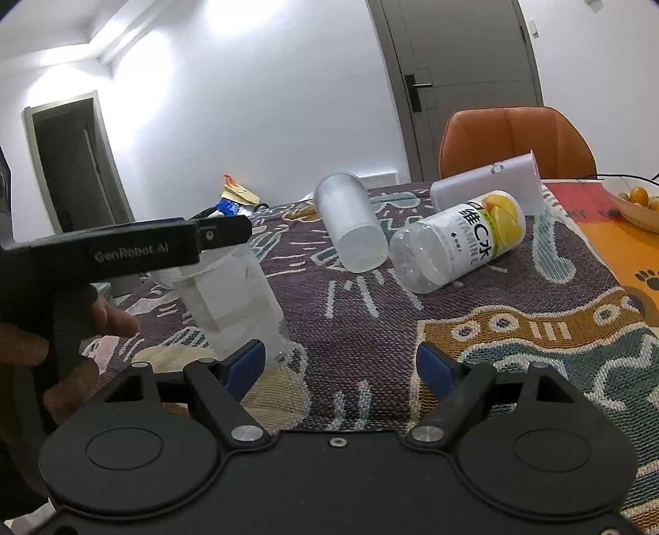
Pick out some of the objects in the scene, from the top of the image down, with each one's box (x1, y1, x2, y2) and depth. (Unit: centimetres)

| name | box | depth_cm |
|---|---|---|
| gray door | [369, 0, 542, 181] | 130.3 |
| orange leather chair | [438, 107, 597, 179] | 71.7 |
| patterned woven tablecloth | [85, 184, 659, 533] | 21.0 |
| clear plastic bottle | [390, 191, 526, 293] | 24.0 |
| clear plastic bottle | [151, 244, 288, 361] | 18.0 |

